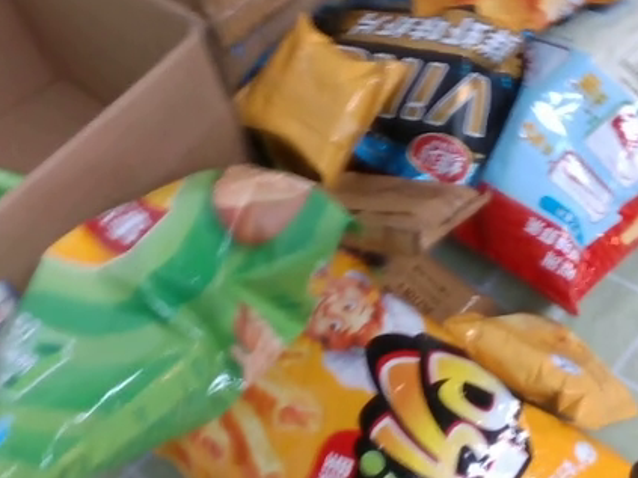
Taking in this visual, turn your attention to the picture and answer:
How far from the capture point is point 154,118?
0.426 metres

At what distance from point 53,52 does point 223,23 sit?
183mm

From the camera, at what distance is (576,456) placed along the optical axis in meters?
0.389

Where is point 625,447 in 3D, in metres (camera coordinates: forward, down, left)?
(0.436, 0.101, -0.149)

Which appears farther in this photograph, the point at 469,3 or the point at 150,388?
the point at 469,3

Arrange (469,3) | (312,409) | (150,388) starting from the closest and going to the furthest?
(150,388), (312,409), (469,3)

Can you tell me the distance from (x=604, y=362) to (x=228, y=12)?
10.26 inches

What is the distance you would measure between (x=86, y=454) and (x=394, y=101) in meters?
0.252

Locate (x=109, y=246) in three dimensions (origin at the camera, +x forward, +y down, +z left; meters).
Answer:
(0.358, 0.003, 0.082)

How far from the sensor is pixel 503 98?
0.477 m

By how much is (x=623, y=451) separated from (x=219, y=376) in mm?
209

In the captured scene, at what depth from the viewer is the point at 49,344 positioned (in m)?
0.331

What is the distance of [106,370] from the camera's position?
32.7 cm

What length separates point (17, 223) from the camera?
0.393 metres

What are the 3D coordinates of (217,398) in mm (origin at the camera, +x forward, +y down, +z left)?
(356, 63, 40)

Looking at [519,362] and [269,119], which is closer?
[519,362]

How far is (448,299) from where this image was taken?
482 mm

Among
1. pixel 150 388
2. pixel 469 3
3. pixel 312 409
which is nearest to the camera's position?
pixel 150 388

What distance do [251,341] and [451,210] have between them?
0.123 meters

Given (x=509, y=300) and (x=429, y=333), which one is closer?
(x=429, y=333)

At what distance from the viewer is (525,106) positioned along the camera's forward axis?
0.477m

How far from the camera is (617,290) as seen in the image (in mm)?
485
